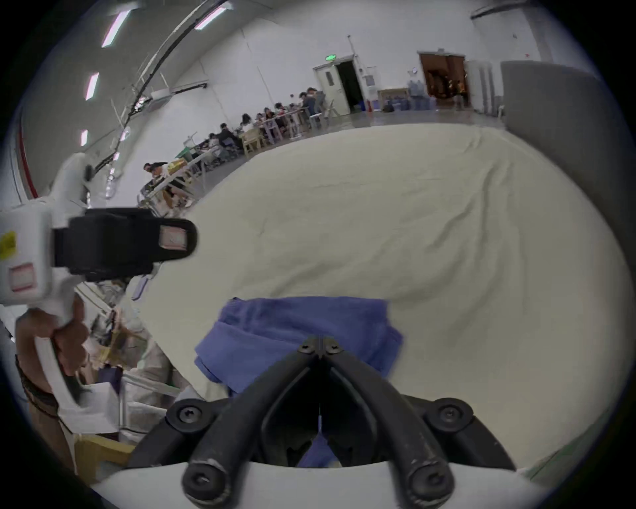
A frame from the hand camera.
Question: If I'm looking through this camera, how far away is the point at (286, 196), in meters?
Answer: Around 0.584 m

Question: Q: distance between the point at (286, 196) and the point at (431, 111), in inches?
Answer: Around 239.6 in

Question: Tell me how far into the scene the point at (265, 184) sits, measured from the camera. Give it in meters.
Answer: Around 0.743 m

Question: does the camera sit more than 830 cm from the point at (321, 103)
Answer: Nope

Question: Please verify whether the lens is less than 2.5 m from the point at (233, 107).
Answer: Nope

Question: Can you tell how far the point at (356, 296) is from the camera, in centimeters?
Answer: Around 26.8 cm

